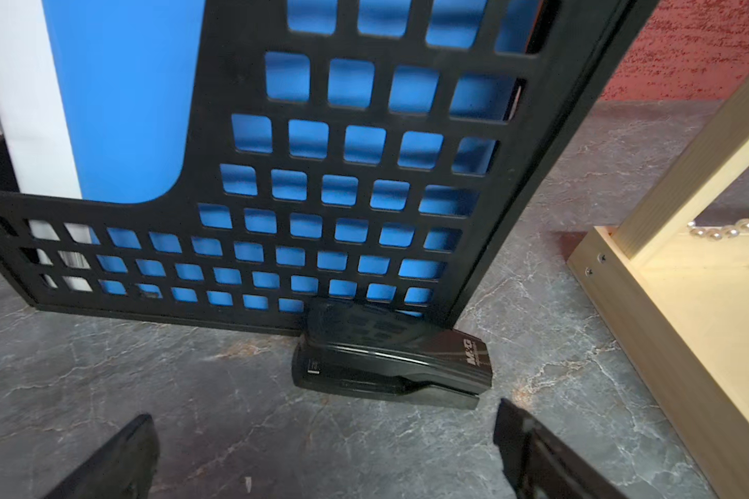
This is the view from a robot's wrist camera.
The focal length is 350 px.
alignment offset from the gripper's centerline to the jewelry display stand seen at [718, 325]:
26.8 cm right, 7.4 cm down
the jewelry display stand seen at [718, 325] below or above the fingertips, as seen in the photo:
above
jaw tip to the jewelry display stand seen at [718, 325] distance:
30.4 cm
